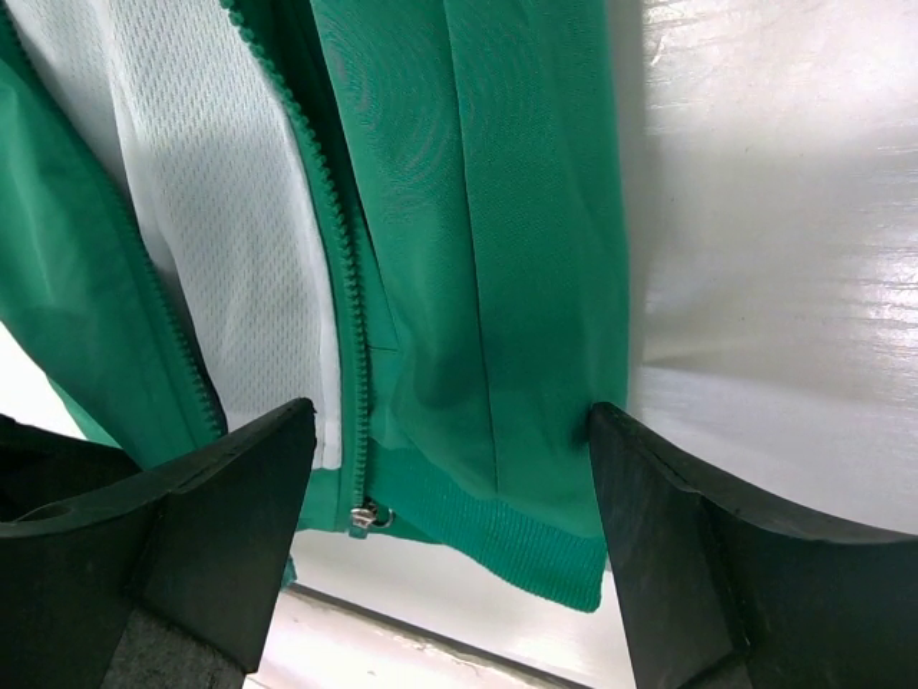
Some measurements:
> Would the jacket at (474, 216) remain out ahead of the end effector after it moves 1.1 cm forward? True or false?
true
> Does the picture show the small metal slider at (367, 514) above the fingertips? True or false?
false
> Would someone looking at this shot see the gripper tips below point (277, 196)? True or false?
true
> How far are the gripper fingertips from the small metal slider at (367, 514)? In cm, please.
9.9 cm
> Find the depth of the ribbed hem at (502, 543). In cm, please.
19.4 cm
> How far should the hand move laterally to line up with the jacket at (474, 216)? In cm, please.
right by 0.6 cm
